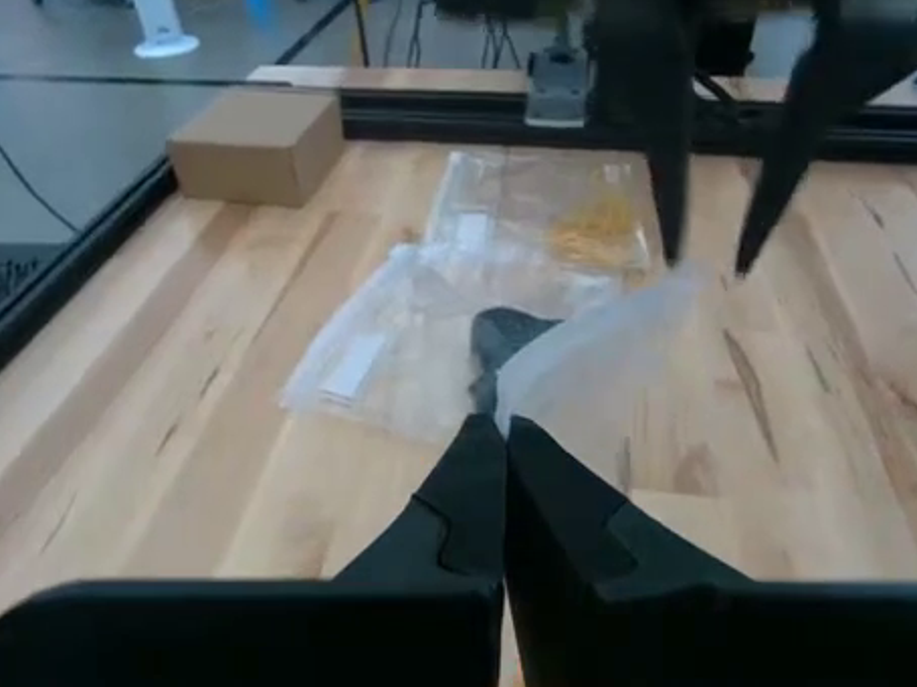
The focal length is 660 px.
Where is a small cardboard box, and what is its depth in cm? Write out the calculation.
Pixel: (255, 152)
Edge pixels: (168, 144), (340, 150)
Size in the image = sqrt((340 - 168)**2 + (150 - 144)**2) = 172 px
Actual size ~ 13.6 cm
Depth = focal length * actual size / size in the image = 660 * 13.6 / 172 = 52.2 cm
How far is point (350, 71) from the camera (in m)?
0.730
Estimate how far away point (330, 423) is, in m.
0.344
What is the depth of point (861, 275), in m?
0.422
